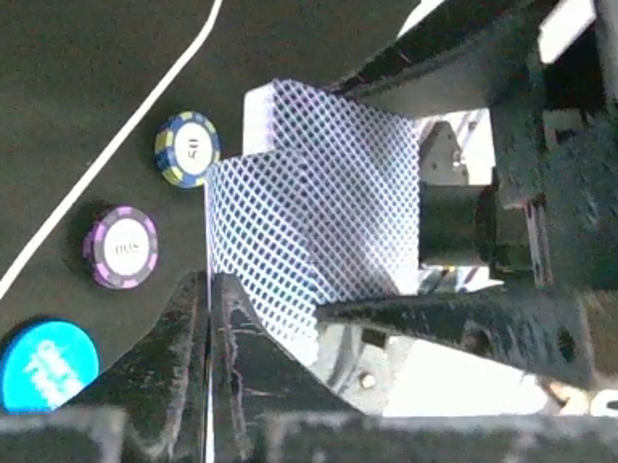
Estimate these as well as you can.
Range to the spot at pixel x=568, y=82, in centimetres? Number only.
20.7
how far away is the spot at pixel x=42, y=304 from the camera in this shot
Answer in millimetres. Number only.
305
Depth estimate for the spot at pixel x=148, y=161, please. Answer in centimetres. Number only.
35.5
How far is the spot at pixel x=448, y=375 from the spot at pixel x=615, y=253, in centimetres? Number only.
48.1
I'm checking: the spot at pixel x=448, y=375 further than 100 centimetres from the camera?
no
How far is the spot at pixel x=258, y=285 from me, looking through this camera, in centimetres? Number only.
19.3
